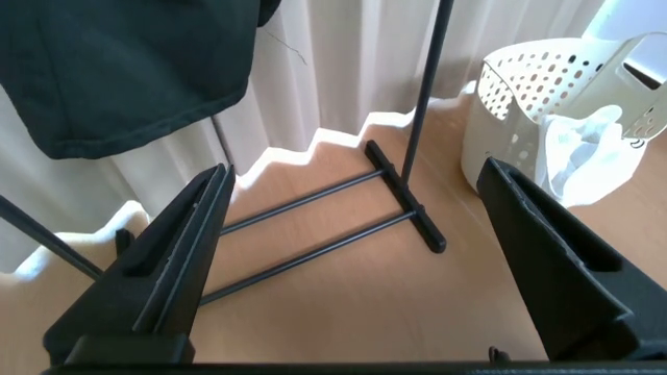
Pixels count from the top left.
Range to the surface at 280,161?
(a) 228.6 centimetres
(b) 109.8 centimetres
(b)
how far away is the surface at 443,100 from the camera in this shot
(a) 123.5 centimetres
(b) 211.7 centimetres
(a)
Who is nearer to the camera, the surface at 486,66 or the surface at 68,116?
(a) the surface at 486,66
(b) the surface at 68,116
(b)
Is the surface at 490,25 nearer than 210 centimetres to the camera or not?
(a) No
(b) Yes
(b)
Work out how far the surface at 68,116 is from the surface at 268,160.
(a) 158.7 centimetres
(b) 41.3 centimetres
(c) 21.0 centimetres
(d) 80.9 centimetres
(d)
